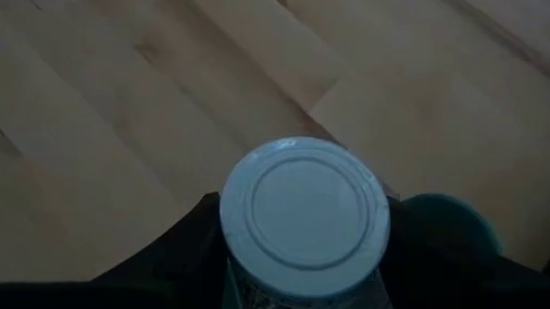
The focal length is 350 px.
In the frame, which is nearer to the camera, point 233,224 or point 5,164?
point 233,224

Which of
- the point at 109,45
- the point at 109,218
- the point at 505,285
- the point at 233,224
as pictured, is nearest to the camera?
the point at 505,285

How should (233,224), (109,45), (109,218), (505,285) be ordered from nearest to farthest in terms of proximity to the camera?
(505,285) < (233,224) < (109,218) < (109,45)

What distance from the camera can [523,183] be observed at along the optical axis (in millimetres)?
225

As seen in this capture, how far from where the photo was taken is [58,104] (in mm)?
218

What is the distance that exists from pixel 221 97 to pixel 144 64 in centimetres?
5.5

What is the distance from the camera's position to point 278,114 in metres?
0.225

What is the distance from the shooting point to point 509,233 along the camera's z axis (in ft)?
0.712

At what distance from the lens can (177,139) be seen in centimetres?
21.8

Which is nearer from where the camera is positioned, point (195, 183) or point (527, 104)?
point (195, 183)

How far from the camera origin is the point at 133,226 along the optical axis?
0.205 meters

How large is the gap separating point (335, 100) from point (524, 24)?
0.503ft

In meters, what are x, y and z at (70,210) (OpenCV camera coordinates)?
(-0.120, 0.033, 0.205)

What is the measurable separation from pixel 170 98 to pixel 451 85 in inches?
7.34

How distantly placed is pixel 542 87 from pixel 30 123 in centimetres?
33.7

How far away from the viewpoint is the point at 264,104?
22.6 cm

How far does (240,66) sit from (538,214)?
8.29 inches

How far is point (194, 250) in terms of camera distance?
0.234 ft

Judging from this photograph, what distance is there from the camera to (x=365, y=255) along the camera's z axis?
3.49 inches

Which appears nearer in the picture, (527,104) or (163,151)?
(163,151)

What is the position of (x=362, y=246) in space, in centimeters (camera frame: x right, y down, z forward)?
(2.2, 2.3, 9.0)

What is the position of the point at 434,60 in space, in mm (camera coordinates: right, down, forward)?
(109, -64, 240)

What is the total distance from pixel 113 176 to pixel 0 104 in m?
0.087
